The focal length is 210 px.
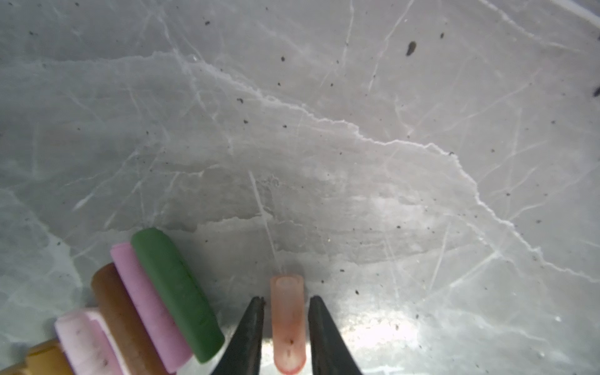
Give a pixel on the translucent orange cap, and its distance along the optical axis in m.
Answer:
(288,324), 0.092 m

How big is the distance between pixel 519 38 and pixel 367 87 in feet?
0.26

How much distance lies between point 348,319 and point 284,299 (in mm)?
37

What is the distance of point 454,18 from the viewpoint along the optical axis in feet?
0.34

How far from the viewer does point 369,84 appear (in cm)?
10.4

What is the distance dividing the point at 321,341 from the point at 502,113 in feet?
0.43

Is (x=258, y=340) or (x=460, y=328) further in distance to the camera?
(x=460, y=328)

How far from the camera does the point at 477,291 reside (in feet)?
0.34

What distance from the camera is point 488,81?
104 millimetres

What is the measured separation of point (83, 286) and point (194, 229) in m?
0.06

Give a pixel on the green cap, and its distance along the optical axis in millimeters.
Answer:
(177, 292), 87 millimeters

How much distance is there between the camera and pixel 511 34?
0.10m

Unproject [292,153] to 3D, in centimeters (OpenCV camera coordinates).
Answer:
(0.2, -1.7, 10.4)

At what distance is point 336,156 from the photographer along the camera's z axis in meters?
0.10

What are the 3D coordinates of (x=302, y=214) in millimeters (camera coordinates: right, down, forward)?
(7, 11, 104)

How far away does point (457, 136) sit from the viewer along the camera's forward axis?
0.10 meters

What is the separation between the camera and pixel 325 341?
6.7 centimetres
